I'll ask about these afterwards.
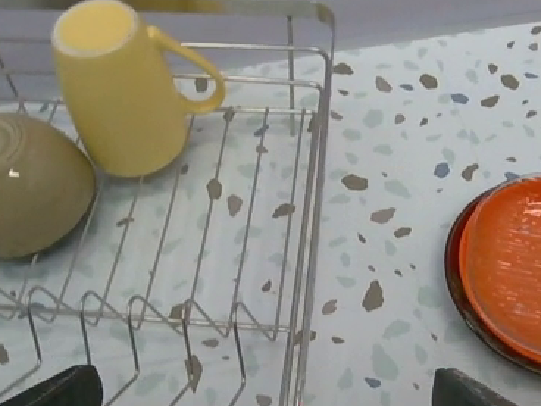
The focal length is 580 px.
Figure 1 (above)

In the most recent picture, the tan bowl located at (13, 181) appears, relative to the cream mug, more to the left.
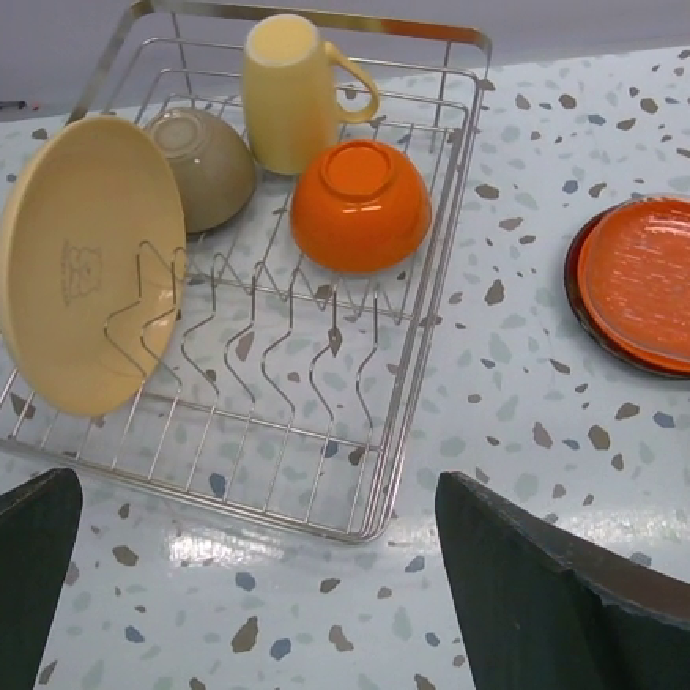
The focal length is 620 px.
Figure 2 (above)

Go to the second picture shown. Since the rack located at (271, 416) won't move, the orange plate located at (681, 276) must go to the left in the image to meet it.
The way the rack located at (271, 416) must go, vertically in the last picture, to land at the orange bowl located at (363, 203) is up.
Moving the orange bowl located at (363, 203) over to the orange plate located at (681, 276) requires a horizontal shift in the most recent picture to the right.
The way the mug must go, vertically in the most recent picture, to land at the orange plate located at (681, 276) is down.
